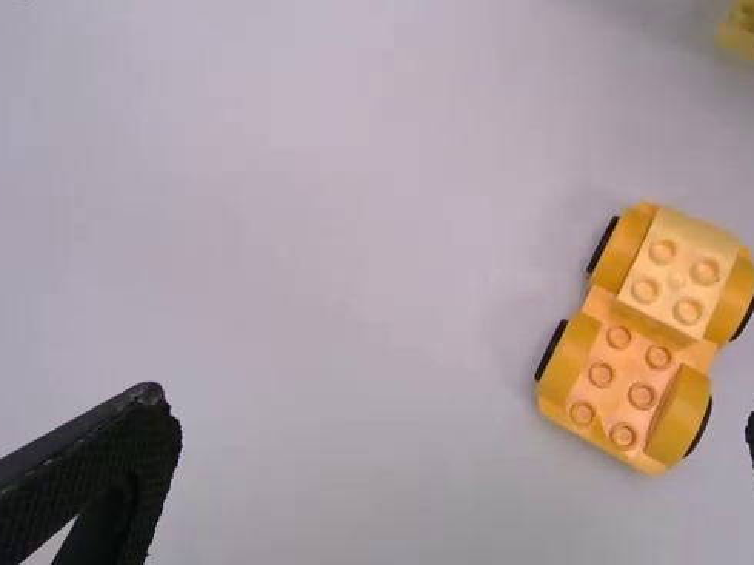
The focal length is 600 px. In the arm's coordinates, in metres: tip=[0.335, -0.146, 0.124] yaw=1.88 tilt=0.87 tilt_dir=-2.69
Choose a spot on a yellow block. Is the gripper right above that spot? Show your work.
Yellow block: at (743, 23)
Spot straight below the gripper: (522, 441)
Error right in the image: about 0.113 m
Error up in the image: about 0.180 m
Image right, in the arm's axes = (cos(yaw), sin(yaw)) = (cos(1.88), sin(1.88)) = (-0.304, 0.953)
Image up, in the arm's axes = (-sin(yaw), cos(yaw)) = (-0.953, -0.304)
Move = error right * image right + error up * image up = 0.113 * (-0.304, 0.953) + 0.180 * (-0.953, -0.304) = (-0.206, 0.053) m
New position = tip + move = (0.335, -0.146) + (-0.206, 0.053) = (0.129, -0.093) m
Distance to move = sqrt((-0.206)^2 + 0.053^2) = 0.213 m
Lined up (within 0.02 m)? 0.213 >= 0.02, so no
